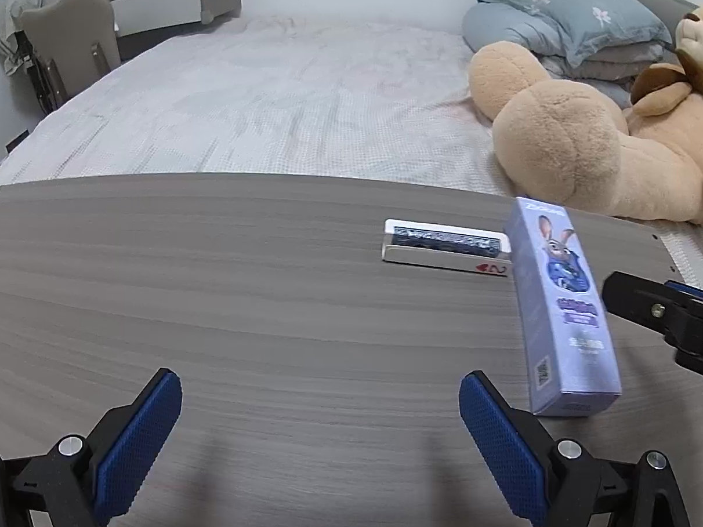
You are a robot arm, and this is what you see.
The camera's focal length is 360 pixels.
> Which is at a greater distance from the camera, the purple box @ (x=562, y=309) or the bare table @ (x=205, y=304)? Format: JSON
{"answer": "bare table"}
> What depth does the camera see the bed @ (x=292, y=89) at in mm? A rough figure will do. Format: JSON
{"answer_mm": 661}
> How much distance separates the camera from the grey chair in mm? A rough figure will do. Format: JSON
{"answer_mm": 843}
> For a two-finger grasp, how wide is the small box @ (x=443, y=249) in mm? A rough figure will do. Format: JSON
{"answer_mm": 28}
